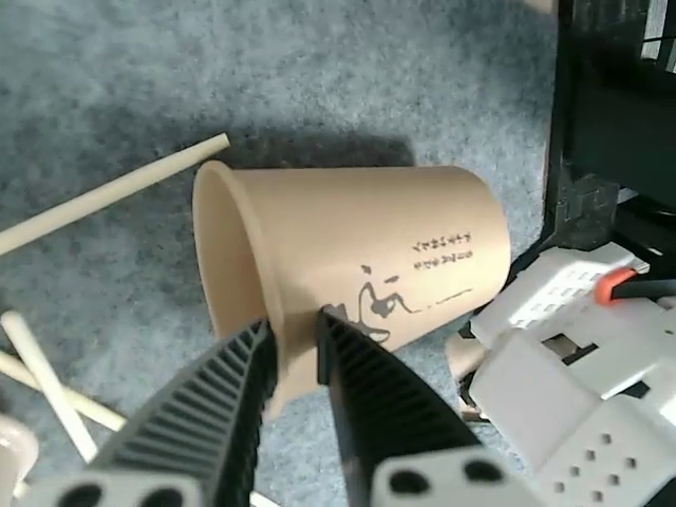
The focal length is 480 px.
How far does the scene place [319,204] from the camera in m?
0.151

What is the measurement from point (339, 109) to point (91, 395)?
0.526ft

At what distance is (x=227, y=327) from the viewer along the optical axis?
0.194 meters

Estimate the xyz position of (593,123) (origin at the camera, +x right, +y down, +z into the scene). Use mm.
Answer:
(119, -62, 223)

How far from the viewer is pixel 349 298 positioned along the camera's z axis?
149 millimetres

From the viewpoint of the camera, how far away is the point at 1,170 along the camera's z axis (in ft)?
0.530

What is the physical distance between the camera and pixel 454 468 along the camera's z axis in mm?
74

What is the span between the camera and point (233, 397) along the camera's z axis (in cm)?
9.8

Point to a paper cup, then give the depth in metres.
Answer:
(360,264), 0.151 metres

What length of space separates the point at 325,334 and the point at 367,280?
0.036m

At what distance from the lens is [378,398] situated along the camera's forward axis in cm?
9.6

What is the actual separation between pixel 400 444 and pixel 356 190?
3.81 inches

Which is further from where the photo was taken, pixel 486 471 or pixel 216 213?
pixel 216 213

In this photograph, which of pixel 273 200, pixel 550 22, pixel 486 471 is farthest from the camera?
pixel 550 22

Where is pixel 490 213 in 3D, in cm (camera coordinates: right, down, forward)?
(6.1, -1.7, 19.1)

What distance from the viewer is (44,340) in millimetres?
187

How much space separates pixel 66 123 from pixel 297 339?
0.109 m

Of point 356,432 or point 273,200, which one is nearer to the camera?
point 356,432
